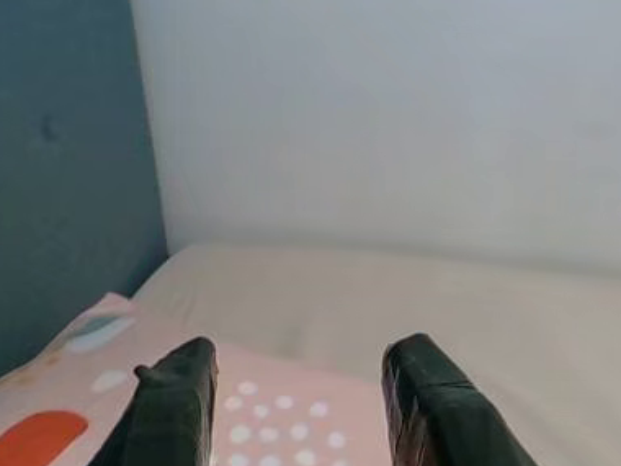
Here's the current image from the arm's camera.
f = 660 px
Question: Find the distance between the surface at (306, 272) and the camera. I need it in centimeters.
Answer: The surface at (306, 272) sits about 83.0 cm away.

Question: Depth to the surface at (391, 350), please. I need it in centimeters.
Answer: Somewhere near 10.3 cm.

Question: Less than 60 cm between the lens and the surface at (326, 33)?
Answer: no

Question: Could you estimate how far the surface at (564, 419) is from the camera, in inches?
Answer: About 24.3 in from the camera.

